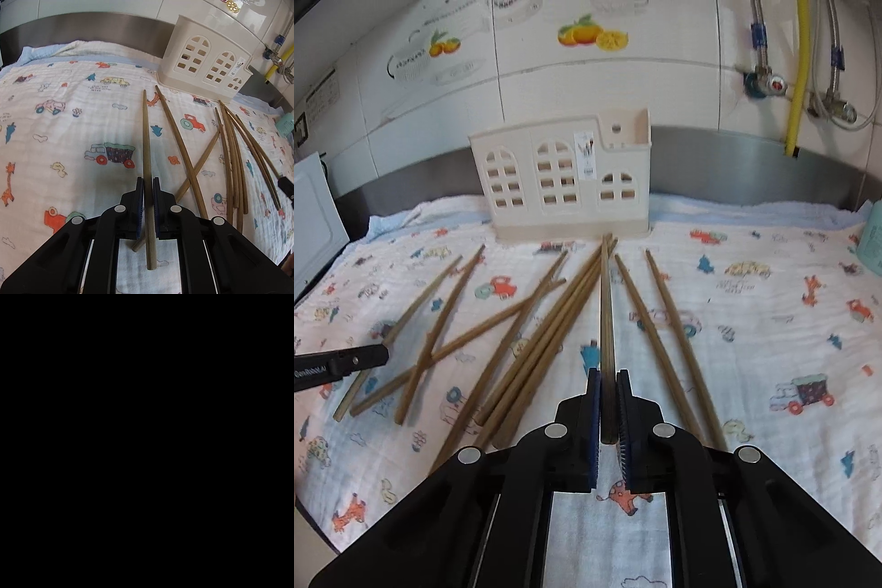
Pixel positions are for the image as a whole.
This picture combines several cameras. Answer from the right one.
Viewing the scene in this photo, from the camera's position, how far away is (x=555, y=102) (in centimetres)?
34.6

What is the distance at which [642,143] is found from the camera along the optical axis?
272 millimetres

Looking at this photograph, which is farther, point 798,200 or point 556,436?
point 798,200

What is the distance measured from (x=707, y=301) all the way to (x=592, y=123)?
0.638 ft

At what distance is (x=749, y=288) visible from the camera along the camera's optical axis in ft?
0.74

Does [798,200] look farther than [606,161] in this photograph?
Yes

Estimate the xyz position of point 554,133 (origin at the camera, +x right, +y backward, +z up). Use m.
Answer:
(-0.033, -0.237, 0.155)

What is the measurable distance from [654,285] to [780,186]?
1.038 ft

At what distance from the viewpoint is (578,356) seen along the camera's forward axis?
191mm

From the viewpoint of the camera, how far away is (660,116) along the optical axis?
341 millimetres

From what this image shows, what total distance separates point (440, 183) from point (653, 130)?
369 mm

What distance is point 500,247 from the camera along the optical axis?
0.33 meters

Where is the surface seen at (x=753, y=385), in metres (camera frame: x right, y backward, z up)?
(0.111, -0.155, -0.061)

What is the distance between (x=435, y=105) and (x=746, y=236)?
531 mm

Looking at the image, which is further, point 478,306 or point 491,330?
point 478,306

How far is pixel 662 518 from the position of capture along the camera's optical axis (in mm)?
104

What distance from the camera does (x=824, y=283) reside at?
0.22 meters
